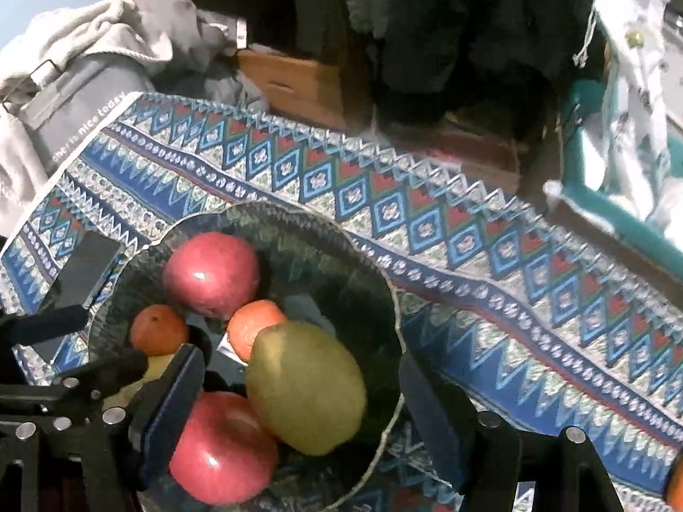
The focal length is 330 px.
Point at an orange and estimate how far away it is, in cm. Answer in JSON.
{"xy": [263, 314], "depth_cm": 21.7}
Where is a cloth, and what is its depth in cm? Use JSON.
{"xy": [545, 331], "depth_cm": 19.2}
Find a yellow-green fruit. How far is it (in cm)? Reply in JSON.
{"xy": [302, 379], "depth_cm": 16.7}
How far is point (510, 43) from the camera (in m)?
0.316
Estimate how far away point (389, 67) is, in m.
0.393
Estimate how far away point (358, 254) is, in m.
0.214
